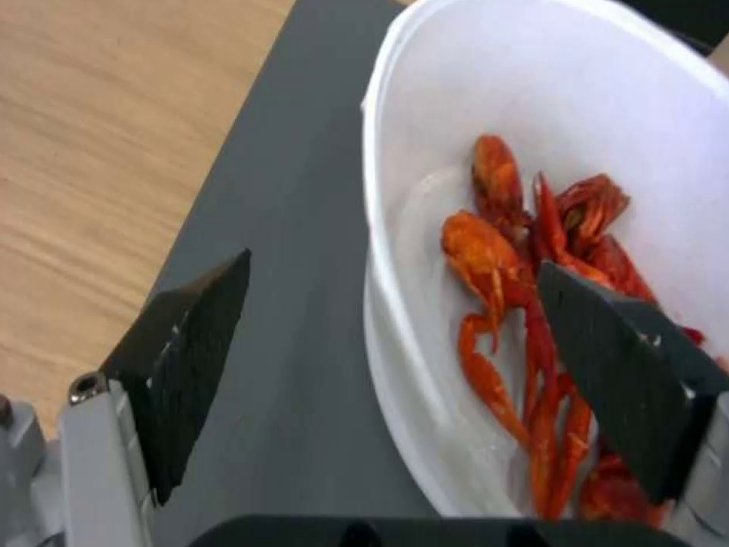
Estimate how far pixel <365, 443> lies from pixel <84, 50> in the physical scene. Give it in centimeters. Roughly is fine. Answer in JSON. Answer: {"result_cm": 25}
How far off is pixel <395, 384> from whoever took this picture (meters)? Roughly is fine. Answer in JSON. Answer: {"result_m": 0.15}
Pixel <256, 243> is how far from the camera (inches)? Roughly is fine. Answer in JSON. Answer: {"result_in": 8}
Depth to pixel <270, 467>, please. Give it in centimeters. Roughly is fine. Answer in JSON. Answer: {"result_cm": 17}
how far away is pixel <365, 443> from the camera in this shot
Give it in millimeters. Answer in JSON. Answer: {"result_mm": 178}
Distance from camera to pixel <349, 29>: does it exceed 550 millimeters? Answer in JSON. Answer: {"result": false}
